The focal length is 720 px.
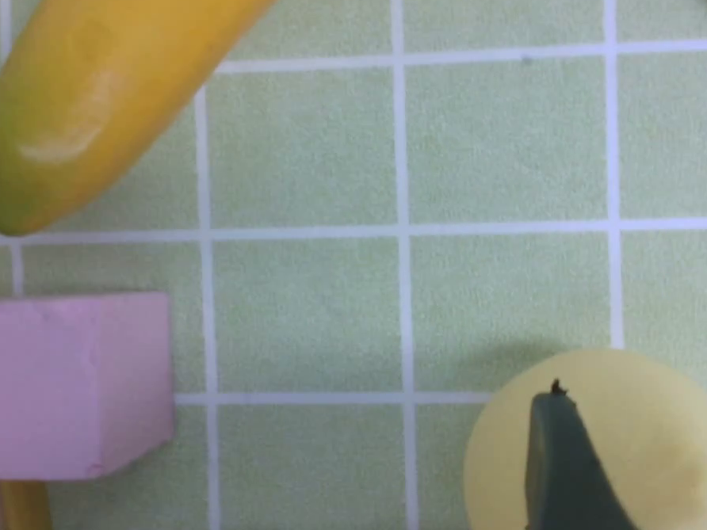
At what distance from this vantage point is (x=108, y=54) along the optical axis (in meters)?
0.150

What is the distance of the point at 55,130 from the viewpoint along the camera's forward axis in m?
0.155

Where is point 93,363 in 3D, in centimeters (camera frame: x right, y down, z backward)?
(-5.4, 2.1, -15.2)

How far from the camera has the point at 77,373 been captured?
150 millimetres

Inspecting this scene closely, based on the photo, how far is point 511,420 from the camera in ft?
0.486

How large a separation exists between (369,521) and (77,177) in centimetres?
10.6

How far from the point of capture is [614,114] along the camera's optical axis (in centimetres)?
17.1

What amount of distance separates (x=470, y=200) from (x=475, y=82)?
29 millimetres

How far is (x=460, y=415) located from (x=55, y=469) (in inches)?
3.58

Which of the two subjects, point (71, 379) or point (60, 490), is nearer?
point (71, 379)

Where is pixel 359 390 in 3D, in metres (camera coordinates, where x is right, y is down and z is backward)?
(0.001, 0.031, -0.177)

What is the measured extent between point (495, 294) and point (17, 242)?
12.2 cm

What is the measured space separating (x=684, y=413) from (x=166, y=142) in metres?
0.134

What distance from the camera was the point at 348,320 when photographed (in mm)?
176

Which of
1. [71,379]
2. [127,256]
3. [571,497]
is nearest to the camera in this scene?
[571,497]

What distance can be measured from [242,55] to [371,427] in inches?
3.84

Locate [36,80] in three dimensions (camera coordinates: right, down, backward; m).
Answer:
(-0.066, -0.039, -0.153)

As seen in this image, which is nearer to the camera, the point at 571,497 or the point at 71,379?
the point at 571,497

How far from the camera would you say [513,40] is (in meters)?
0.173

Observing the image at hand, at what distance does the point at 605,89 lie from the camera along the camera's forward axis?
0.559 feet

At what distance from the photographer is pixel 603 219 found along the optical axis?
6.71 inches

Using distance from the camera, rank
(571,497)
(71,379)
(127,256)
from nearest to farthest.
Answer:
(571,497), (71,379), (127,256)
